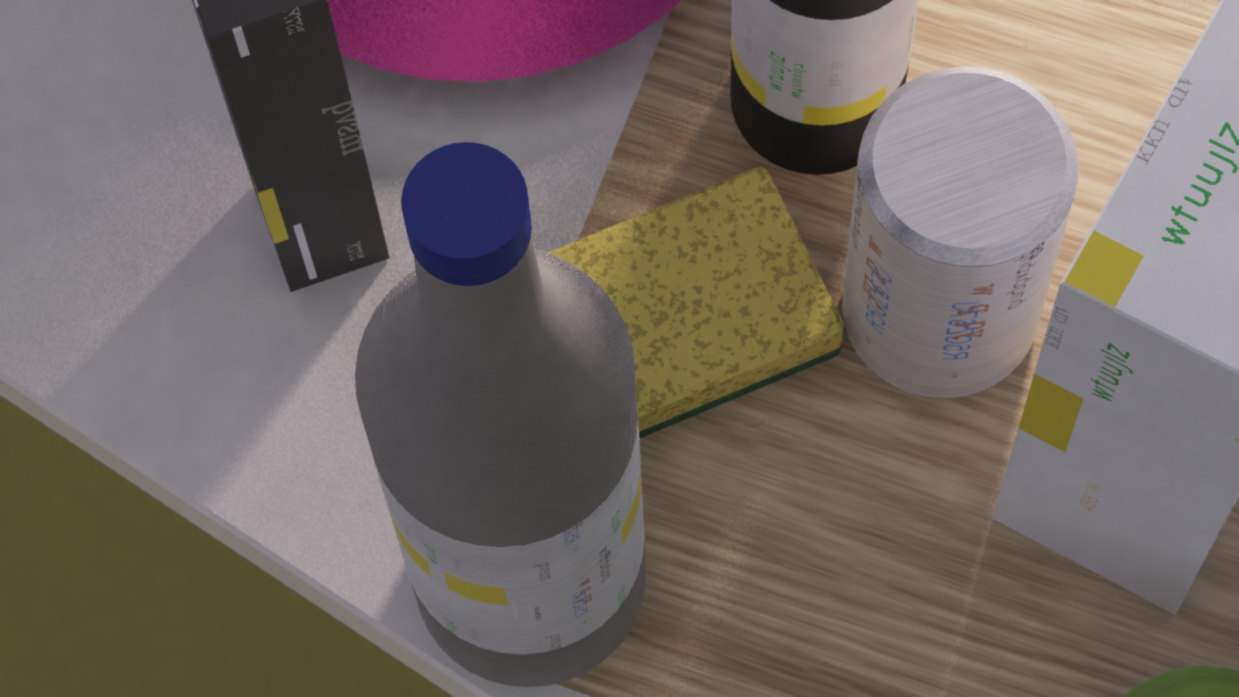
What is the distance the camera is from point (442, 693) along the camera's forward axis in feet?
6.309

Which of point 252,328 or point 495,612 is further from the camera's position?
point 252,328

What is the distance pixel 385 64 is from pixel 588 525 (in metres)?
0.253

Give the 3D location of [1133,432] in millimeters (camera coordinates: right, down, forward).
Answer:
(147, 24, 877)

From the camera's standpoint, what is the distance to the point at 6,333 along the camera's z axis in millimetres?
1036

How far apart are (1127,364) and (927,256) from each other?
0.093 meters

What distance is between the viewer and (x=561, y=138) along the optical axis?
1.058 metres

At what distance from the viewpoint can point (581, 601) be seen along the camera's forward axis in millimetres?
915

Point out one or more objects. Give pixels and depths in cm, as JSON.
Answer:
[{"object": "can", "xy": [956, 230], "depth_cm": 90.9}]

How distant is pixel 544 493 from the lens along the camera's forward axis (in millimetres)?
813

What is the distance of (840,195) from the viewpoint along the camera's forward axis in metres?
1.047

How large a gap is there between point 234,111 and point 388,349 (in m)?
0.138

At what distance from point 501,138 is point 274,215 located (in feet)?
0.357

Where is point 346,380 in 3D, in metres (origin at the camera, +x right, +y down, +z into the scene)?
(-0.092, 0.011, 1.027)

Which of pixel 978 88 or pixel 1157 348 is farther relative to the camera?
pixel 978 88

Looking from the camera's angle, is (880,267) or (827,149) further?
(827,149)

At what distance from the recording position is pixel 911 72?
1.063 meters

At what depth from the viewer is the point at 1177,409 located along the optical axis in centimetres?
84.6
